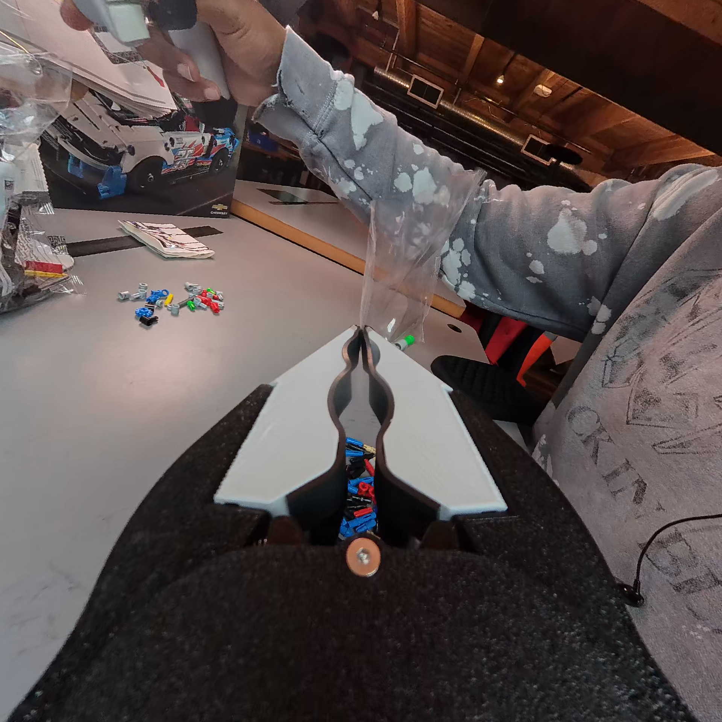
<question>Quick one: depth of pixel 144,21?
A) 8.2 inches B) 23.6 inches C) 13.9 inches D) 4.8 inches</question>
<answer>A) 8.2 inches</answer>
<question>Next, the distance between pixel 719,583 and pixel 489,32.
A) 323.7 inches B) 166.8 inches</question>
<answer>B) 166.8 inches</answer>
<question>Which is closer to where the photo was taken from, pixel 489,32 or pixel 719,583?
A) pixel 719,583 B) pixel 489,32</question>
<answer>A) pixel 719,583</answer>
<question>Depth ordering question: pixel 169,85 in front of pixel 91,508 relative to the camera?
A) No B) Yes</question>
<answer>A) No</answer>
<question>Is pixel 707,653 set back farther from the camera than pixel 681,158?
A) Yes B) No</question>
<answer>B) No</answer>
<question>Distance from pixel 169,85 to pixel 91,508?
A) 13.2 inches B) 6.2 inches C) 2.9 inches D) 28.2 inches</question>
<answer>A) 13.2 inches</answer>
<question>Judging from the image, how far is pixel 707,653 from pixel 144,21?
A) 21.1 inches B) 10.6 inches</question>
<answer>A) 21.1 inches</answer>
